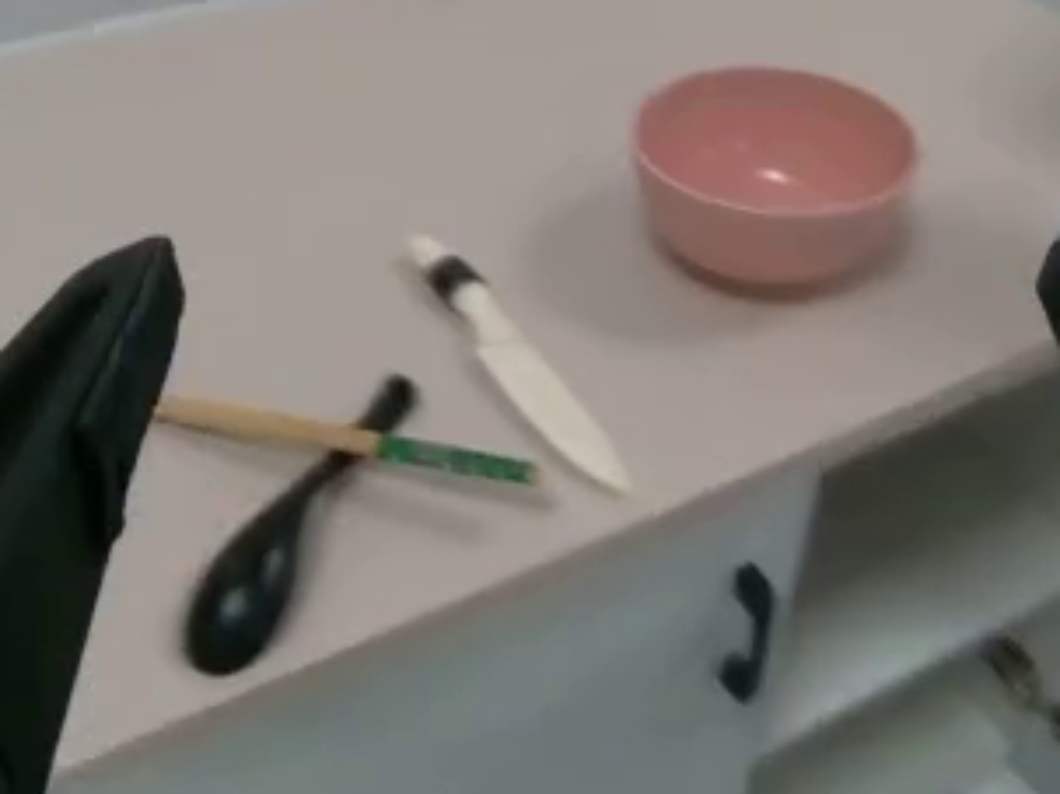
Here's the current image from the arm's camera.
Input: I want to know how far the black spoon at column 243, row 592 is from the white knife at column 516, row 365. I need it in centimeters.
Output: 17.5 cm
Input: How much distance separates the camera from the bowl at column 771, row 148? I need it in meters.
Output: 0.654 m
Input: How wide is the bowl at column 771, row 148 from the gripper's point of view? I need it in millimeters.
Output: 142 mm
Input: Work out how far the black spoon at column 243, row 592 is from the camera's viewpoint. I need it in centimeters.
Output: 43.2 cm
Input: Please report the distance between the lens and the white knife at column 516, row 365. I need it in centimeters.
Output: 54.9 cm
